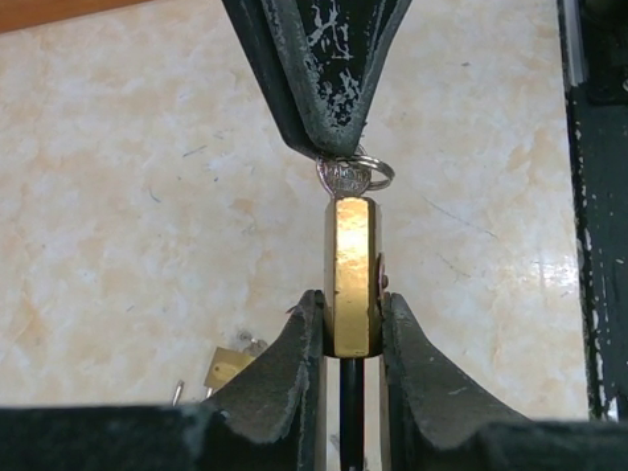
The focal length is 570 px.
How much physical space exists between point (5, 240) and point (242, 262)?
0.755 feet

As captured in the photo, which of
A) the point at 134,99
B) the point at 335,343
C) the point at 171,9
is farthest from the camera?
the point at 171,9

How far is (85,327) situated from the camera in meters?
0.490

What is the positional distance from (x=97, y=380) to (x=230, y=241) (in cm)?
15.3

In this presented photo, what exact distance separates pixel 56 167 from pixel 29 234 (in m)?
0.070

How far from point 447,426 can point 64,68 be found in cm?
63.7

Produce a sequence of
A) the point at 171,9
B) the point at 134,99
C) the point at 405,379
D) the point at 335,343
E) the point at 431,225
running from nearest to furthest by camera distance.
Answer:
the point at 405,379
the point at 335,343
the point at 431,225
the point at 134,99
the point at 171,9

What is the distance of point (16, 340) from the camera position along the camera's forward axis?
499 millimetres

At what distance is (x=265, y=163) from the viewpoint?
516 mm

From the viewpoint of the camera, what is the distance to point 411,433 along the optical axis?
0.214 ft

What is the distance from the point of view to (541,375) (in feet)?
1.319

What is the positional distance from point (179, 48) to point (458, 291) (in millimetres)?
372

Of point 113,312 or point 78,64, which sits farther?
point 78,64

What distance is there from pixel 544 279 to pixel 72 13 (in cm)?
55.0

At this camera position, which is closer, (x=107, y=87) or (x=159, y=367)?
(x=159, y=367)

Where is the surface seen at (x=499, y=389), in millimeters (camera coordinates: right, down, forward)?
(134, 111, 405)

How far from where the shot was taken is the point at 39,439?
34 millimetres

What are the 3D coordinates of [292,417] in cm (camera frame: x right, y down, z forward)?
(-0.3, 2.3, 7.2)

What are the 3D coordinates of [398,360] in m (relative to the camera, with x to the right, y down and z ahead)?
(0.015, 0.021, 0.097)

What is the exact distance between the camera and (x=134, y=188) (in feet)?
1.751

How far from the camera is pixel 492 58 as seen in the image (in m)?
0.509

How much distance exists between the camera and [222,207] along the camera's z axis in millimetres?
507

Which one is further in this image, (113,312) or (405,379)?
(113,312)
